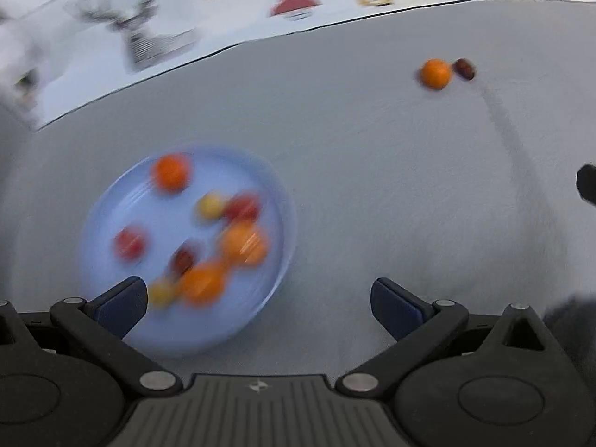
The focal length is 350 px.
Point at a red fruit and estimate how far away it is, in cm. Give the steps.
Pixel: (131, 242)
Edge pixels: (130, 225), (130, 261)
Size in the image = 261 - 225 = 36 px
True size ≈ 3.1 cm
Distance = focal length · true size / size in the image = 350 · 3.1 / 36 = 30.1 cm
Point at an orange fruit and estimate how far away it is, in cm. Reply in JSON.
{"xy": [434, 72], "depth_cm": 34.9}
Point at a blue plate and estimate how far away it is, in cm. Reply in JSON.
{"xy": [177, 330], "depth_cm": 25.6}
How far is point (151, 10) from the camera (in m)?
0.471
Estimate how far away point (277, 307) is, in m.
0.262
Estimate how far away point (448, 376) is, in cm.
5.6
